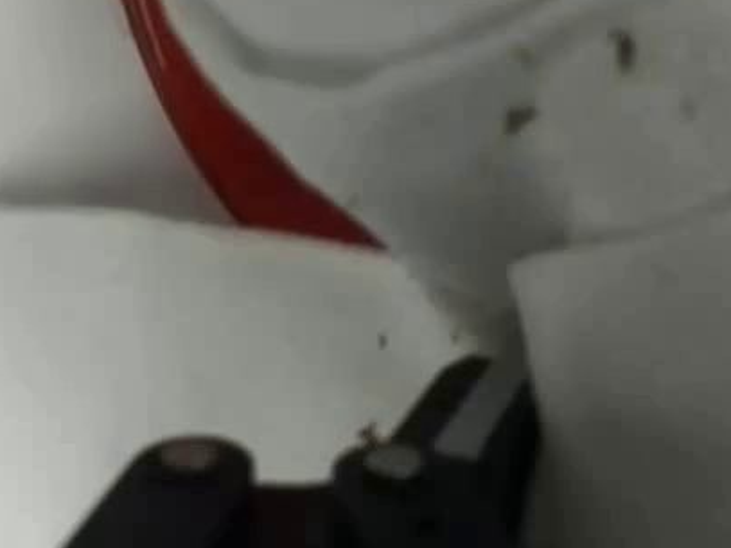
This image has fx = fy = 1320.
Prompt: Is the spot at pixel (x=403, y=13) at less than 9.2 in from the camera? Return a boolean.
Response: True

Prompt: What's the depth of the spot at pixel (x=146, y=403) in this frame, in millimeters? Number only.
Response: 281

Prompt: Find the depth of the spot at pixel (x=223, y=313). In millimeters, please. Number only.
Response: 274

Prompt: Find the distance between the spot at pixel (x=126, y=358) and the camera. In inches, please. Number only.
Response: 11.0

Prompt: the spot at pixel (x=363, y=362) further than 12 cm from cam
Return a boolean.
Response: True

